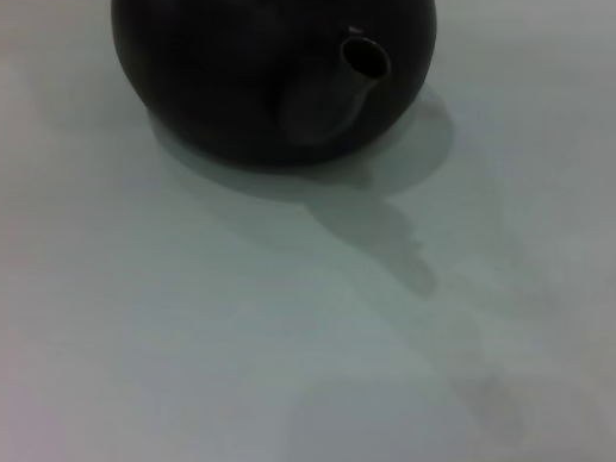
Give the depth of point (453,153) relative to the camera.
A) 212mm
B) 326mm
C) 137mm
B)
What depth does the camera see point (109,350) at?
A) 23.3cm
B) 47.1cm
A)
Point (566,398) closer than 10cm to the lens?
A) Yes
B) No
B)
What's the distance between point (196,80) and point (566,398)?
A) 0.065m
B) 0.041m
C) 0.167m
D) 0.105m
C)
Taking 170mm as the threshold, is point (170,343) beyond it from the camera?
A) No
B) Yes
B)
